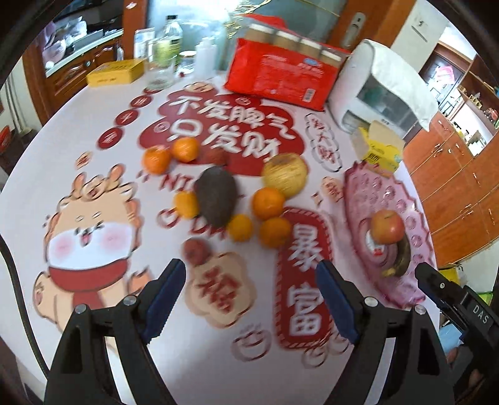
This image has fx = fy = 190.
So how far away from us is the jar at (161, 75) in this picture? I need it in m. 0.352 meters.
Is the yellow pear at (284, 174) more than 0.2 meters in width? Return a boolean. False
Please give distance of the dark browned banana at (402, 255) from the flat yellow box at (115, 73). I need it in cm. 81.6 centimeters.
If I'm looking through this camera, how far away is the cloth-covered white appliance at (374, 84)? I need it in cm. 32.3 centimeters.
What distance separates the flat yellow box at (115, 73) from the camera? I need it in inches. 13.3 inches.
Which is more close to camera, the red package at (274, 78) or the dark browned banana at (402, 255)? The dark browned banana.
